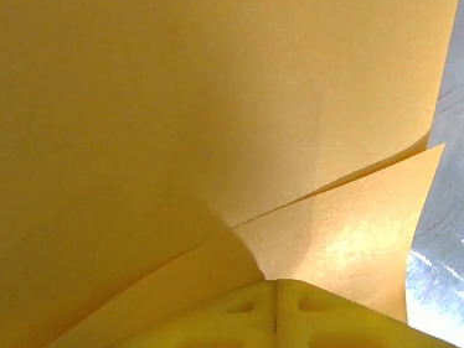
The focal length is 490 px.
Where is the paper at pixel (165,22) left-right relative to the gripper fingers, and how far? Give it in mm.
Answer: left 13
